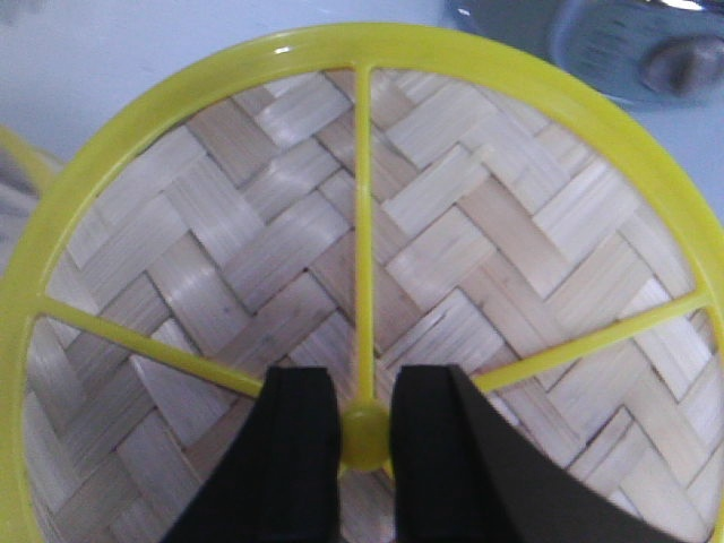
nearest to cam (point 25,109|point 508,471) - point 508,471
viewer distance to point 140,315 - 14 centimeters
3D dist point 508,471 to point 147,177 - 12 centimeters
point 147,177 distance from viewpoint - 15 centimeters
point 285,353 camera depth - 13 centimeters
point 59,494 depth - 13 centimeters
